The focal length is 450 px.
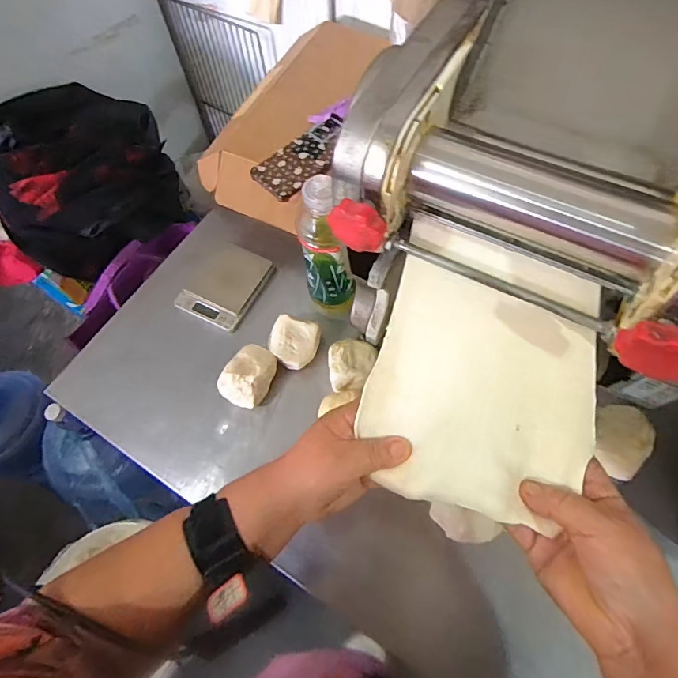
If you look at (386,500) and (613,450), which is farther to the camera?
(386,500)

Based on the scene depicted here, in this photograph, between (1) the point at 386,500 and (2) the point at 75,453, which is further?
(2) the point at 75,453

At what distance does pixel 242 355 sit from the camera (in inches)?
22.70

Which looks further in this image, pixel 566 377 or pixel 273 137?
pixel 273 137

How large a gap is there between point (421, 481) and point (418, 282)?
15.7 centimetres

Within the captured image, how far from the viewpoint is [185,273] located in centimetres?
67.9

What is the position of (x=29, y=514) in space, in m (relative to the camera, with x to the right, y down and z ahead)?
(-0.827, 0.454, 1.260)

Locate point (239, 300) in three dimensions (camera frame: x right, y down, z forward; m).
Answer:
(-0.145, -0.060, 0.648)

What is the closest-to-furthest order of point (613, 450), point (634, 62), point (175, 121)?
point (634, 62) < point (613, 450) < point (175, 121)

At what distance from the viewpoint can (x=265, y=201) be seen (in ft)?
2.315

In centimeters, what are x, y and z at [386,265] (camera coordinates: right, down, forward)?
(4.9, -7.9, 46.2)

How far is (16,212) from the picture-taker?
81.2 centimetres

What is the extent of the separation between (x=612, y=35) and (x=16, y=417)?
1.269m

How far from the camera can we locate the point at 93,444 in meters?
0.973

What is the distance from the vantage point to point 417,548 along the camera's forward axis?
86.2 cm

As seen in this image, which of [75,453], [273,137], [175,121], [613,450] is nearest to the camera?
[613,450]

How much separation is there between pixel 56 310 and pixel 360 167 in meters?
1.694

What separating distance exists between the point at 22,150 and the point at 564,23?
915 millimetres

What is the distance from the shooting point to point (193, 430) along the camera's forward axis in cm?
61.4

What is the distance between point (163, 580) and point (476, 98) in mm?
443

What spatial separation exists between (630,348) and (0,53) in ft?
3.678

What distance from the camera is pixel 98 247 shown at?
882 millimetres

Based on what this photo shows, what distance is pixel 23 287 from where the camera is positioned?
158.4 cm
